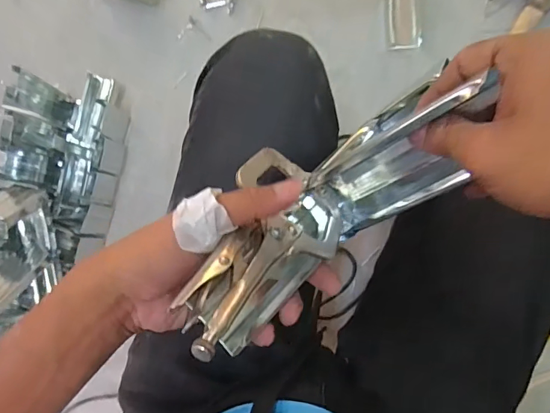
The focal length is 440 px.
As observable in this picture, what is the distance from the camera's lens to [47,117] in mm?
735

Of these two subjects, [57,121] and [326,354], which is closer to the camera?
[326,354]

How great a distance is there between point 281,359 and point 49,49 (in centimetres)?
72.5

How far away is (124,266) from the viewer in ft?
0.829

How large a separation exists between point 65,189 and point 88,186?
0.120 feet

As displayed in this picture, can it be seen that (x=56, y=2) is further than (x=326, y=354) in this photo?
Yes

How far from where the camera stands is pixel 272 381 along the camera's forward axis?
38.3 cm

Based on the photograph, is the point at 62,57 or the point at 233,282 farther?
the point at 62,57

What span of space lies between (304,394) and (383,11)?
603 mm

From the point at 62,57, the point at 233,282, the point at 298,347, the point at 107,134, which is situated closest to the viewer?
the point at 233,282

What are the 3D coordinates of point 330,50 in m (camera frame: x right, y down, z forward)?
(0.087, -0.246, 0.762)

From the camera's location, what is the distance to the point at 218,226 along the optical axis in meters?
0.242

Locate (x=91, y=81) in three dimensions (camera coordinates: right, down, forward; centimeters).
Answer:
(-29.6, -19.3, 73.2)

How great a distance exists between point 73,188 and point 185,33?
312mm

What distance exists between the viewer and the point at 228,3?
2.488 ft

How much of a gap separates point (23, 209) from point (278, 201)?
54.8cm

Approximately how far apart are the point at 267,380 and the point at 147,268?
190 mm

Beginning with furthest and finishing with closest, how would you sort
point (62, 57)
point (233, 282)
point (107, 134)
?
point (62, 57) → point (107, 134) → point (233, 282)

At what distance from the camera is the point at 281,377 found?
1.266 ft

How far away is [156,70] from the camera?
2.524 feet

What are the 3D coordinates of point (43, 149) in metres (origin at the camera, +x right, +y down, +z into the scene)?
(-0.385, -0.089, 0.737)

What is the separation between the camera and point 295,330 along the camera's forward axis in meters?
0.398

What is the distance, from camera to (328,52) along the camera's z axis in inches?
30.09
